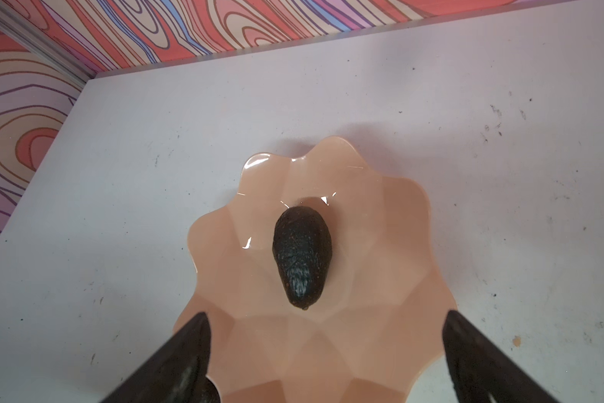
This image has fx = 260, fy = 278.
Prompt: Can you see if the peach-pink fruit bowl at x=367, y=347 is left of the fingertips? Format: JSON
Response: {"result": false}

Prompt: Compute the depth of the peach-pink fruit bowl in camera coordinates. I need it in millimeters. Format: JSON
Response: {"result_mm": 226}

Prompt: In the camera on the hand, the peach-pink fruit bowl is how much up or down from the gripper center line? I need it in millimeters. Format: JSON Positive means down.
Response: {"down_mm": 139}

